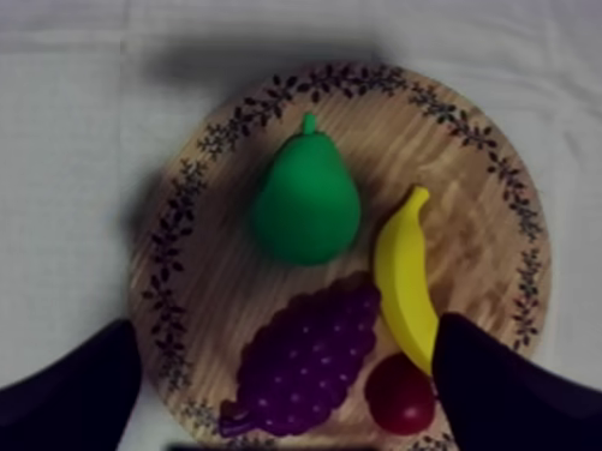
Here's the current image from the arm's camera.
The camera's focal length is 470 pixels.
Along the camera's viewing axis, the board at pixel (468, 180) is 31.5 cm out.
The nearer to the camera, of pixel (347, 276) and the pear at pixel (305, 204), is the pear at pixel (305, 204).
The range from the camera to pixel (216, 415) is 28.8 cm.
From the board at pixel (468, 180) to the pear at pixel (305, 204) it is 13.6 cm.
A string stretched from the banana at pixel (406, 282) to pixel (564, 154) would measure 18.4 cm.
Straight-line distance, pixel (347, 276) to pixel (323, 348): 5.9 cm.
From the lens, pixel (564, 154) is about 33.4 cm away.
Seen from the camera, the banana at pixel (406, 282) lies at a depth of 28.2 cm.
